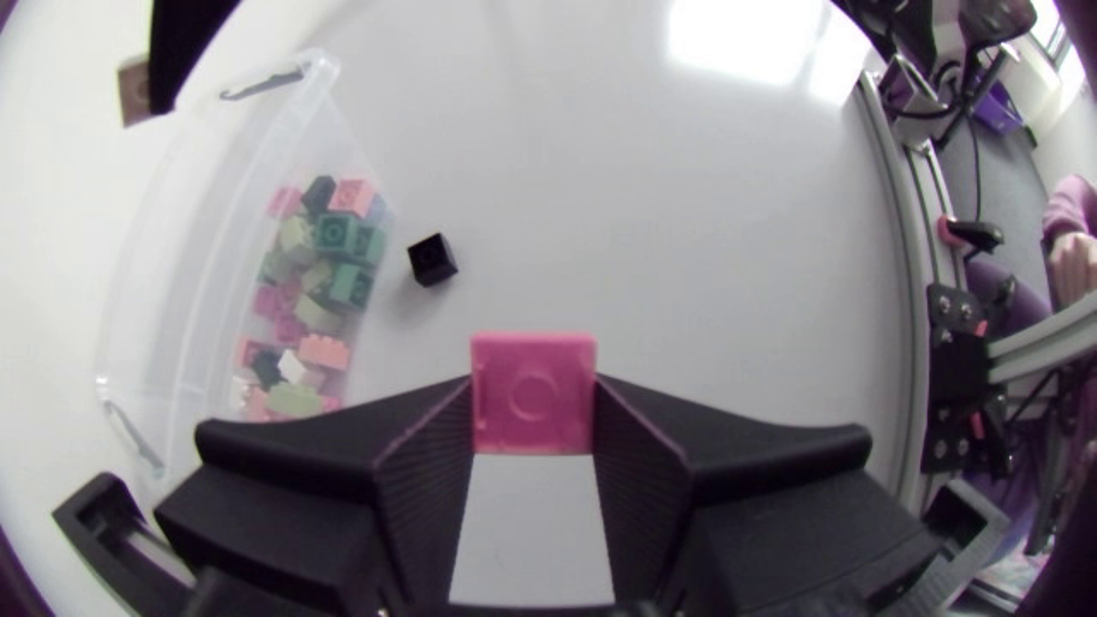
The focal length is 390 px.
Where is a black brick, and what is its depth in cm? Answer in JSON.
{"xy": [434, 257], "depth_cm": 30.0}
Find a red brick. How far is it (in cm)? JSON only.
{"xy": [533, 393], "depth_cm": 9.8}
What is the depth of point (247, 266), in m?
0.17
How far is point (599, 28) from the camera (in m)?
0.40
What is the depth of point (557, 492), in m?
0.24
